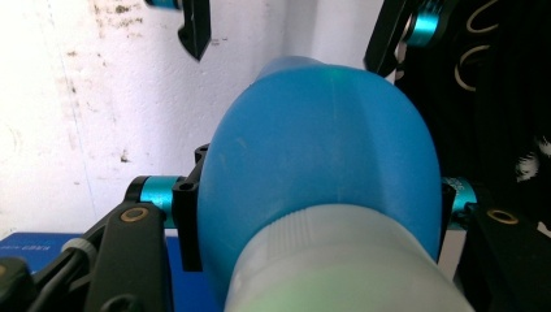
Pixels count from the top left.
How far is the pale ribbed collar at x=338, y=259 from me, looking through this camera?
0.047 m
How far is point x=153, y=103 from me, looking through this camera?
0.261 m
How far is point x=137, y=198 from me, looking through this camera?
0.085 m
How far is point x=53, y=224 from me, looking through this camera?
0.298 m
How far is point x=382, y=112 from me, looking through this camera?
0.072 m
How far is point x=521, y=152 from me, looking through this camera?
0.313 m
